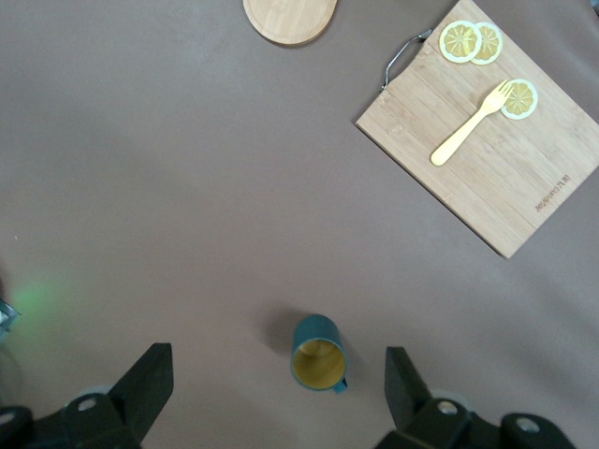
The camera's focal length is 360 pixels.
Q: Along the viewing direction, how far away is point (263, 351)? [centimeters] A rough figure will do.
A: Its depth is about 62 centimeters.
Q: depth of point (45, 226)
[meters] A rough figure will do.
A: Point (45, 226) sits about 0.58 meters away.
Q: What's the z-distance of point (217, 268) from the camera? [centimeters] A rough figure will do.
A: Approximately 60 centimeters.
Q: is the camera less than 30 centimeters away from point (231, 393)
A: No
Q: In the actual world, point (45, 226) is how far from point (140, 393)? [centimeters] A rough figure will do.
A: Roughly 59 centimeters in a straight line.
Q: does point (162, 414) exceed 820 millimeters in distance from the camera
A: No
